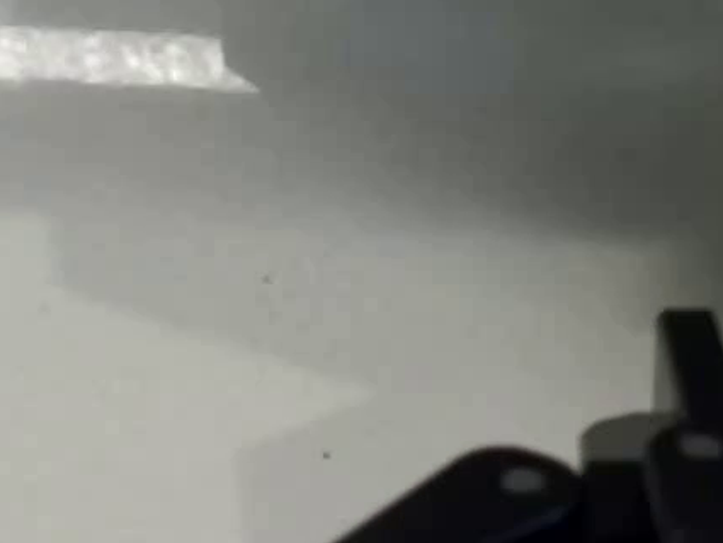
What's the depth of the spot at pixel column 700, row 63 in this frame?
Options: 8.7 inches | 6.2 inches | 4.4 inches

6.2 inches

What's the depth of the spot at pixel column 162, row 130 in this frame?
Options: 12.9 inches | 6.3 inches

6.3 inches

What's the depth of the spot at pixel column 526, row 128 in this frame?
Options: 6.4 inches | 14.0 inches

6.4 inches

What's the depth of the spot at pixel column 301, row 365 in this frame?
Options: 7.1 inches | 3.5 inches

7.1 inches

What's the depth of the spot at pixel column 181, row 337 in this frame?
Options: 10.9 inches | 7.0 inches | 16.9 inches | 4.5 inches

7.0 inches

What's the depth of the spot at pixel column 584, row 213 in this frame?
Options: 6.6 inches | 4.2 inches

6.6 inches

